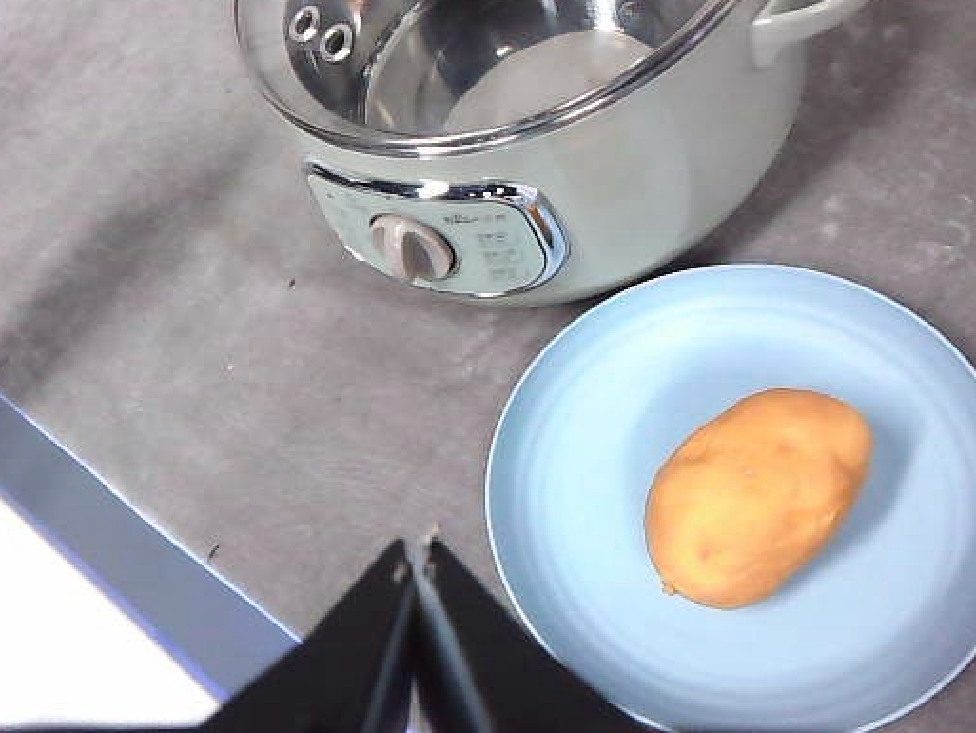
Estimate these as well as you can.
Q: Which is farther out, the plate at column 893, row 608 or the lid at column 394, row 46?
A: lid
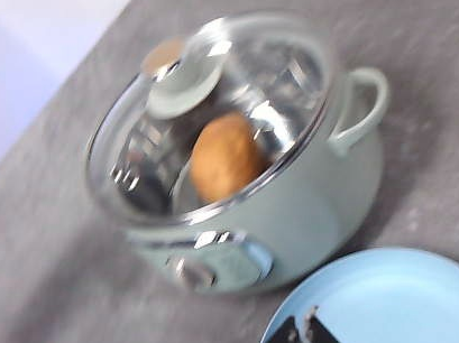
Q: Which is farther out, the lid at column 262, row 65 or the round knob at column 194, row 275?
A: lid
